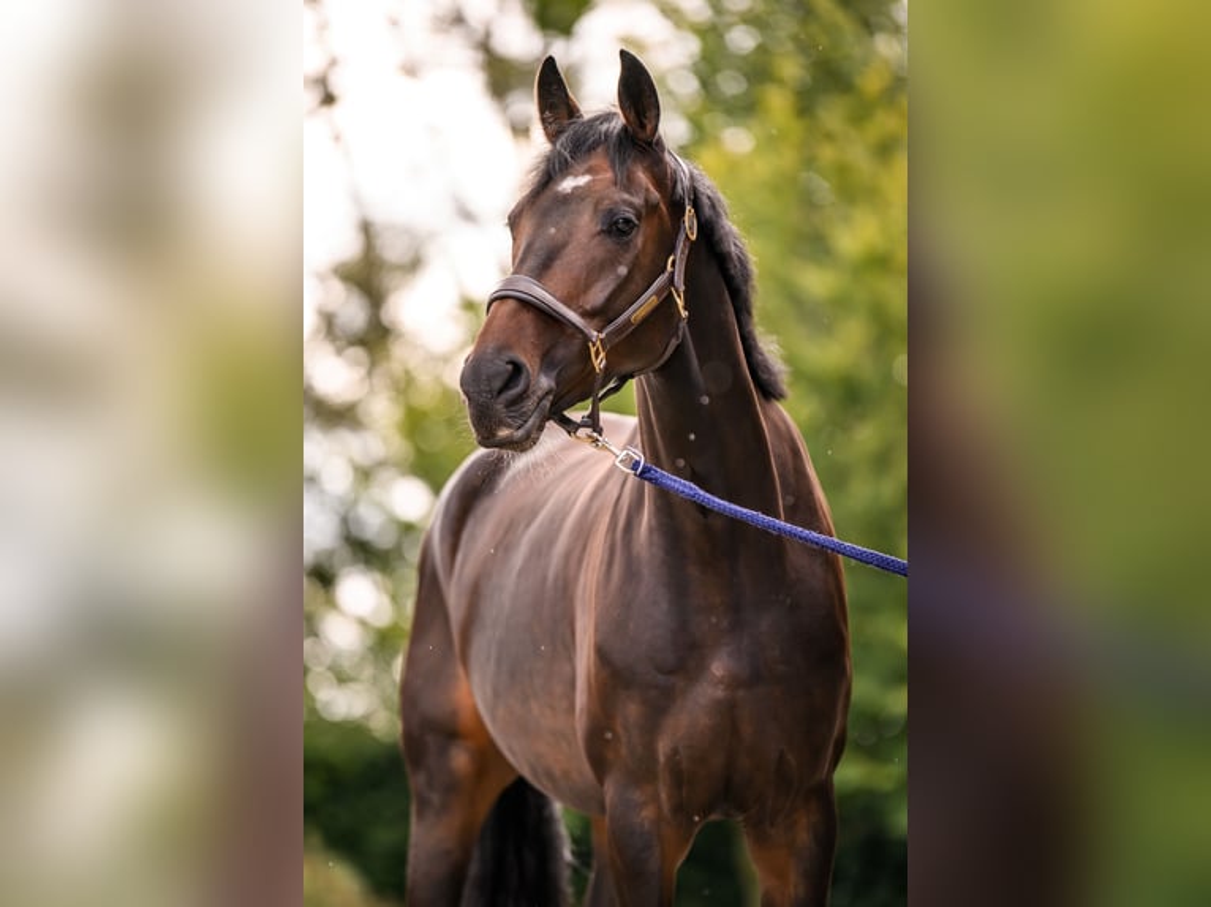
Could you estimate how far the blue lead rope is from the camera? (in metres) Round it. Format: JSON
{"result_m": 3.3}
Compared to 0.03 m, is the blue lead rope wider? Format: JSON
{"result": false}
